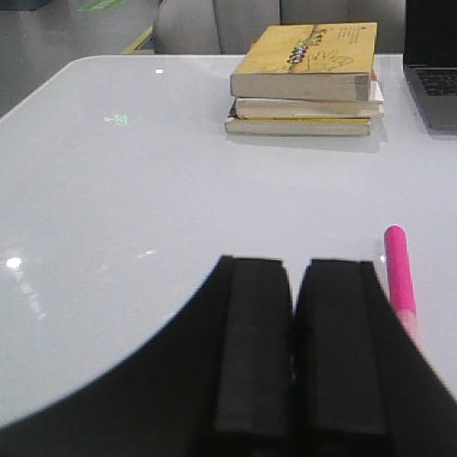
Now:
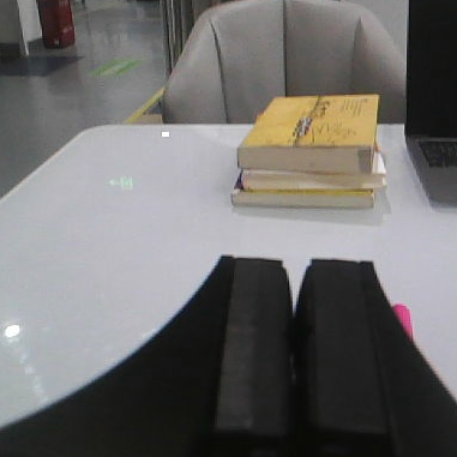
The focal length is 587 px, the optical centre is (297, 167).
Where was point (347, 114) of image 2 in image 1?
[344, 42]
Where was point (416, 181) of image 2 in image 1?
[414, 110]
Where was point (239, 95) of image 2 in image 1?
[232, 25]
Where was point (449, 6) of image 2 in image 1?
out of view
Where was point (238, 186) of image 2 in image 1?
[231, 114]
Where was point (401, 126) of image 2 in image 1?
[399, 56]
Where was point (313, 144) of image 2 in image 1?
[309, 71]
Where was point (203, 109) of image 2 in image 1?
[196, 40]
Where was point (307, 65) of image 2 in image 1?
out of view
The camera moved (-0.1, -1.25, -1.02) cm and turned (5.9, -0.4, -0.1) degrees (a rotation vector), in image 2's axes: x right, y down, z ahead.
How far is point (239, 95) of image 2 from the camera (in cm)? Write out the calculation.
Match in image 1: (232, 25)
Lens distortion: small
Without the rotation = (232, 25) rotated by (-5.9, 0.4, 0.1) degrees = (238, 88)
Shift in y = 88 - 95 = -7 px, too small to triangulate
Depth ≈ 114.8 cm
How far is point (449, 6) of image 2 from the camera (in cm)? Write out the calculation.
Match in image 1: out of view, so can't triangulate
Depth ≈ 77.8 cm
